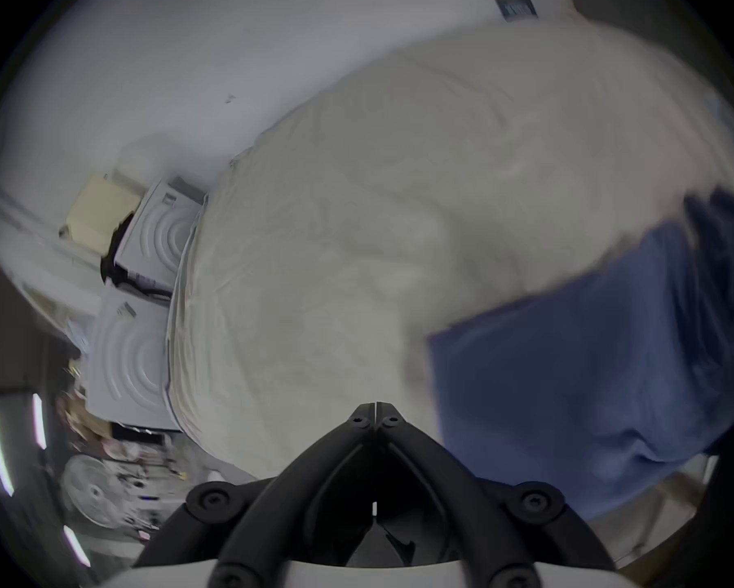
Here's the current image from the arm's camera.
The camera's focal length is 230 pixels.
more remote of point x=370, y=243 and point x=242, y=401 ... point x=242, y=401
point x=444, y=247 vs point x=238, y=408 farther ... point x=238, y=408
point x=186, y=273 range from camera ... 0.640 meters
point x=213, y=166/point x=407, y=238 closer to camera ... point x=407, y=238
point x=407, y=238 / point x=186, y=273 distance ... 0.797 meters
